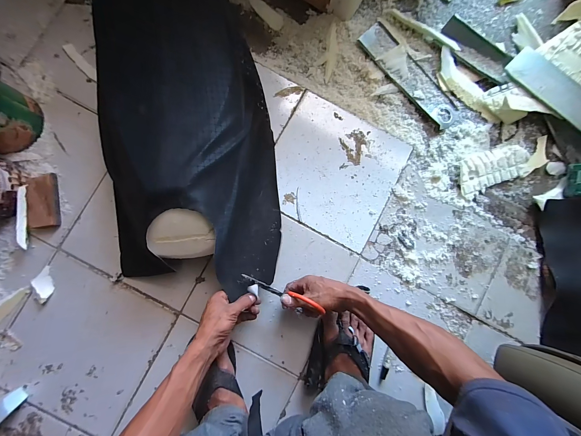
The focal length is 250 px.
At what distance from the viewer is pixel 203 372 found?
0.40 meters

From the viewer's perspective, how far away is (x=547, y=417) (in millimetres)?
257

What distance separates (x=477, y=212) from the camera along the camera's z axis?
58.4cm

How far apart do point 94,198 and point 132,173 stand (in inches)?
7.54

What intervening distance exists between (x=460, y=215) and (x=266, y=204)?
453 millimetres

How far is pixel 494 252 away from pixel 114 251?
2.806 feet

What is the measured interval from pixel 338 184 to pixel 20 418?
0.81 meters

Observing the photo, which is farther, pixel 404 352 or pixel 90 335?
pixel 90 335

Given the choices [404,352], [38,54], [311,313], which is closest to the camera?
[404,352]

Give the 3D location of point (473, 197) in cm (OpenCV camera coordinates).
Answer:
(43.3, -4.9, 58.4)

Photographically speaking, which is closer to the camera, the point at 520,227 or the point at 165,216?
the point at 165,216

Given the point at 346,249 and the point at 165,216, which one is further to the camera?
the point at 346,249

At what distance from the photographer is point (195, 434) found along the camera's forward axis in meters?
0.36

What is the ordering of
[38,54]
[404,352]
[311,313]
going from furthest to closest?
[38,54], [311,313], [404,352]

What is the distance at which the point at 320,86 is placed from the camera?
1.969 feet

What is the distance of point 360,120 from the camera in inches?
23.31

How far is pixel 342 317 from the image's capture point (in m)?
0.53

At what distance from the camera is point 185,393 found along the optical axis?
370 mm

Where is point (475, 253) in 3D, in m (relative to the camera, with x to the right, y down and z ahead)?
(0.429, 0.081, 0.574)

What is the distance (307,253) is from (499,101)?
0.58 metres

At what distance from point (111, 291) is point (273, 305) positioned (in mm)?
347

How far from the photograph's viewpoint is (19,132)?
0.51m

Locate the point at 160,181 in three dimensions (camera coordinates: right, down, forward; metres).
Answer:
(-0.212, -0.059, 0.405)
